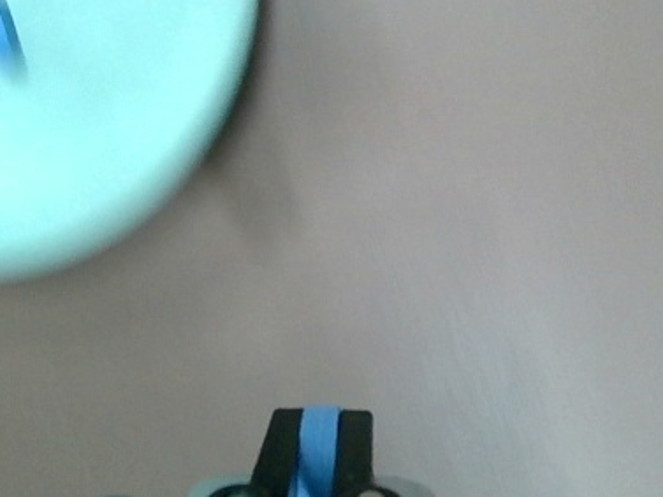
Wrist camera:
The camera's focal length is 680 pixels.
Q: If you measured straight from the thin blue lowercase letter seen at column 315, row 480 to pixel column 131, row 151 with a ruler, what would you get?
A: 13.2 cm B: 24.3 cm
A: A
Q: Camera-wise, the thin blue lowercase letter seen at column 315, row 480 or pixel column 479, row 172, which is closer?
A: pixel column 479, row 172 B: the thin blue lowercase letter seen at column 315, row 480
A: B
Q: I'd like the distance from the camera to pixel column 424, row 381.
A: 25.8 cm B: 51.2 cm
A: A
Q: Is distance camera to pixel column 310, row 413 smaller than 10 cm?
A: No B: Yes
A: A
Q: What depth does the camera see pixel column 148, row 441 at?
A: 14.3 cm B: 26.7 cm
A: B
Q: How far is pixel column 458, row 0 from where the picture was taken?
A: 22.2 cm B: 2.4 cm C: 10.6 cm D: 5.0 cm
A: A
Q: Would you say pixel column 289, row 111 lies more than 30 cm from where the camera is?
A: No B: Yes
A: A
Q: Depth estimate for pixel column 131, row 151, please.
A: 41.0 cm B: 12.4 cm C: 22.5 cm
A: C
